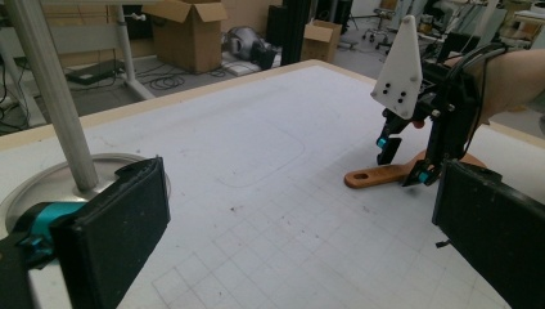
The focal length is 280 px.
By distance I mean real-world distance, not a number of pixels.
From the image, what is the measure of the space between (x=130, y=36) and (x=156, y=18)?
267 mm

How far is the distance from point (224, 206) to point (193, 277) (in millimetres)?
82

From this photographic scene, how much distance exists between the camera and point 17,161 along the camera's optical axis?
0.312 meters

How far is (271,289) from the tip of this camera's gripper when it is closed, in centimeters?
14.7

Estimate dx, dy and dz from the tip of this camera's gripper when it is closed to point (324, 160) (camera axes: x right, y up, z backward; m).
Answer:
(0.062, -0.002, -0.268)

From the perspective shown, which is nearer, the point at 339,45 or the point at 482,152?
the point at 482,152

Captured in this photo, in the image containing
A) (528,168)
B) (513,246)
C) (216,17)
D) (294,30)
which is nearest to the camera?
(513,246)

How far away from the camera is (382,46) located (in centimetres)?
375.0

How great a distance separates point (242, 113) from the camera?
1.537 ft

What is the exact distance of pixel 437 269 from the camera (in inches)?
9.92

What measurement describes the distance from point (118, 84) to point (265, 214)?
6.593 feet

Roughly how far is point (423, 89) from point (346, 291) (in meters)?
0.198

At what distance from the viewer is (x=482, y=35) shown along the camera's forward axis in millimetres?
3005

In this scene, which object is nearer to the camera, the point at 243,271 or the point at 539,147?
the point at 243,271

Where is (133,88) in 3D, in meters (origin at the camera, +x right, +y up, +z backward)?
(-0.891, 0.422, -1.785)

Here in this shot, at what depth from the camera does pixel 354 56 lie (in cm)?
344.0

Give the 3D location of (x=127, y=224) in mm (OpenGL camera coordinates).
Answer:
(-35, -17, -67)

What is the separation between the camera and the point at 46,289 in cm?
20.1

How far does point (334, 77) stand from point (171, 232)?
565 mm

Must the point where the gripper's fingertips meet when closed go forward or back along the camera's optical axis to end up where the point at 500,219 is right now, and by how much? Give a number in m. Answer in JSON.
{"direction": "back", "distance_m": 0.048}

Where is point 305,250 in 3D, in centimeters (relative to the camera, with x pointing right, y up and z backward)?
(3.1, -8.8, -25.4)

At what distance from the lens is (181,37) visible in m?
2.095

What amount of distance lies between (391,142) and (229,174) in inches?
8.16

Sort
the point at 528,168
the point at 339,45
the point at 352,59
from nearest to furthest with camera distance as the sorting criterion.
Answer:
the point at 528,168 → the point at 352,59 → the point at 339,45

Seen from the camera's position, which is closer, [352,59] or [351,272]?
[351,272]

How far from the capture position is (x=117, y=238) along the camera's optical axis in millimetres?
63

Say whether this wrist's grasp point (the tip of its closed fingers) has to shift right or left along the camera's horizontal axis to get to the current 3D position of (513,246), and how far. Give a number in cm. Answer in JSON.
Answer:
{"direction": "right", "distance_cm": 4.3}
